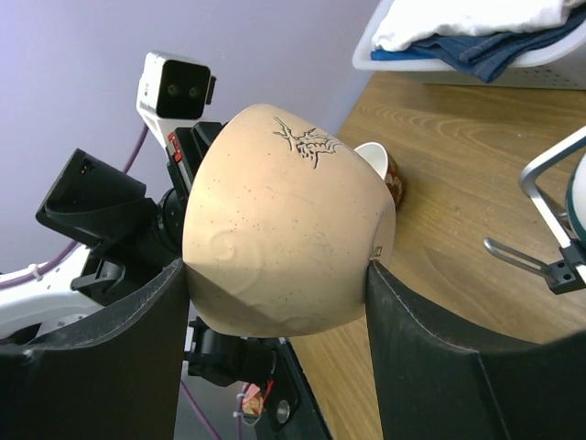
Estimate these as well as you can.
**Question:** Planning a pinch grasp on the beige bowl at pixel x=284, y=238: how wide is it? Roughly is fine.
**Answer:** 85 mm.

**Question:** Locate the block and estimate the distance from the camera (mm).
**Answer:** Can't see any block.

